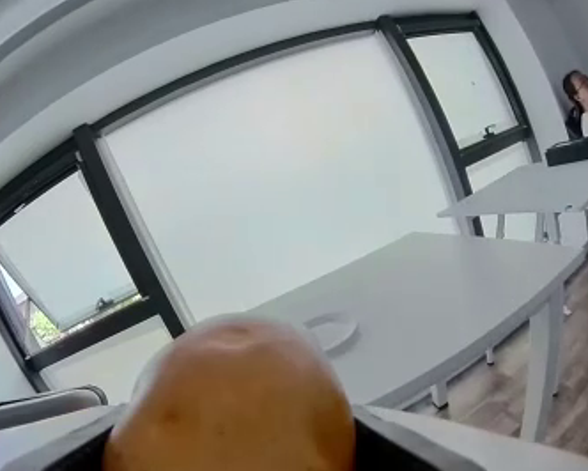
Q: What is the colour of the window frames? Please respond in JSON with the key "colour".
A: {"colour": "black"}
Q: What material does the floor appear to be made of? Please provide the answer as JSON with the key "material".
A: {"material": "wood"}
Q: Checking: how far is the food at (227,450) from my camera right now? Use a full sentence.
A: The camera is separated from the food at (227,450) by 5.5 centimetres.
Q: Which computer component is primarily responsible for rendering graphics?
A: The graphics processing unit (GPU)
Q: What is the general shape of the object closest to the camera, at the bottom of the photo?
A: Rounded, like a dome
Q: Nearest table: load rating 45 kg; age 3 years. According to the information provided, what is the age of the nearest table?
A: 3 years
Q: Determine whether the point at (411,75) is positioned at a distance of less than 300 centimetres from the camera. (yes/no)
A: Yes.
